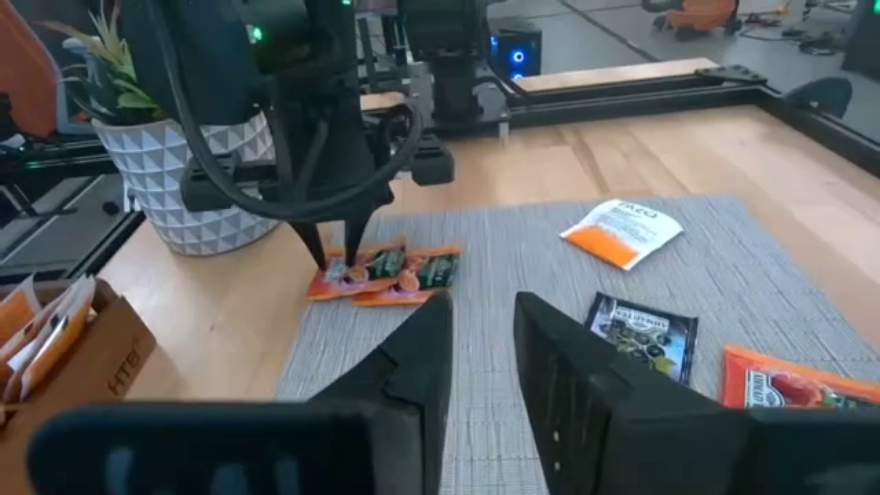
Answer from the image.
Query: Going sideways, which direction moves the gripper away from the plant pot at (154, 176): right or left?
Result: right
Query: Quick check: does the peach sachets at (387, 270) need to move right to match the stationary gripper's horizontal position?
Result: yes
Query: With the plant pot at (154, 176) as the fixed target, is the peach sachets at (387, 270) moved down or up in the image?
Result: up
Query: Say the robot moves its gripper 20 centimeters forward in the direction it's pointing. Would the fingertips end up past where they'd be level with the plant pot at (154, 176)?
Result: no
